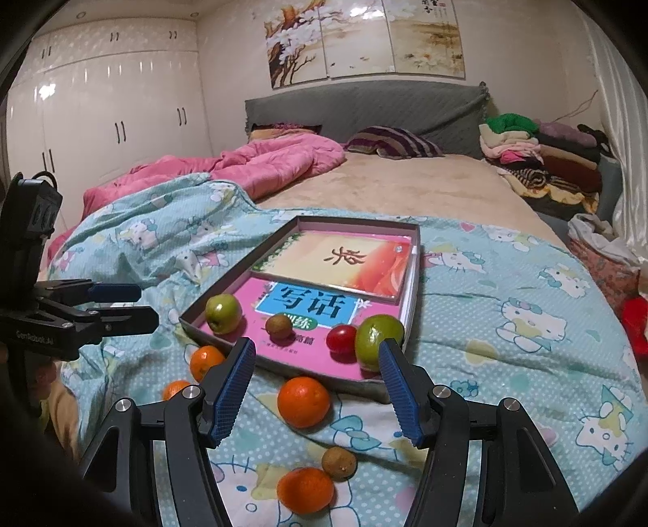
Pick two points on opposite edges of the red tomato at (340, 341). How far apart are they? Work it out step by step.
Real size: about 2.7 cm
Edges: (339, 354), (342, 324)
Apparent size = sqrt((342 - 339)^2 + (354 - 324)^2) = 30 px
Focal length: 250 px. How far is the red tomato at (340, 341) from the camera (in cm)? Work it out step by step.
Depth = focal length * real size / apparent size = 250 * 2.7 / 30 = 22.5 cm
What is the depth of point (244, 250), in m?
0.415
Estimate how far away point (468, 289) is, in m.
0.271
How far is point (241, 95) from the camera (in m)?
2.070
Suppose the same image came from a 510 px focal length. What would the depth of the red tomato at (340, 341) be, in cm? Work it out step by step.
Depth = focal length * real size / apparent size = 510 * 2.7 / 30 = 45.9 cm
